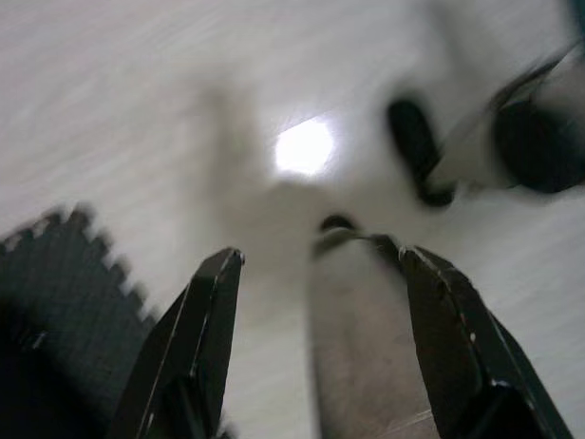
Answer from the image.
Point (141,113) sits 0.648 m from the camera.
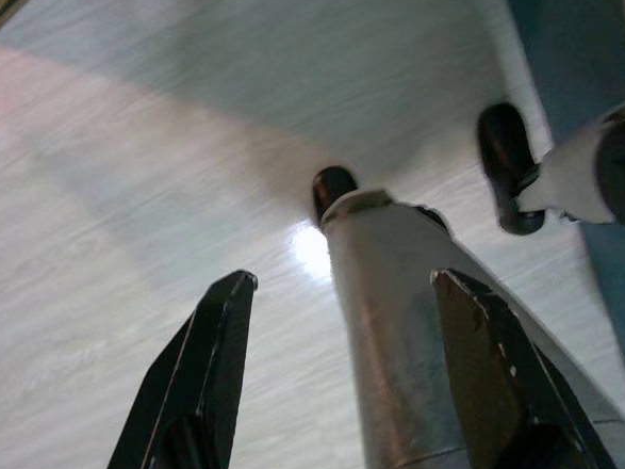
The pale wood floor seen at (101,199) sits 0.614 m from the camera.
